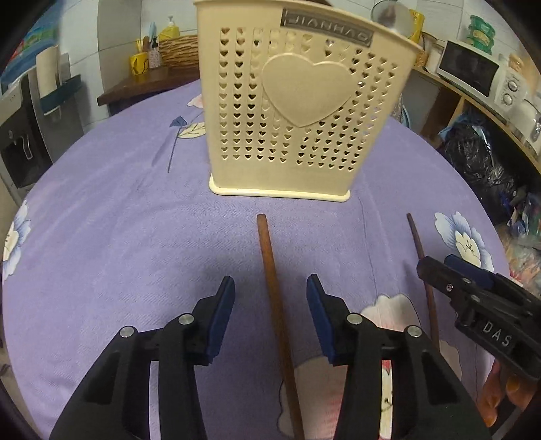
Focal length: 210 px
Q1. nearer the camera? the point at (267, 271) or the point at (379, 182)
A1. the point at (267, 271)

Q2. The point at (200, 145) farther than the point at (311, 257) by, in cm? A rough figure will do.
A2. 7 centimeters

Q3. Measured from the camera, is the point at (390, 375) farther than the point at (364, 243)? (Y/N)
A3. N

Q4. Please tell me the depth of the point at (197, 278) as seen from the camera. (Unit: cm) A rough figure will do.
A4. 13 centimeters

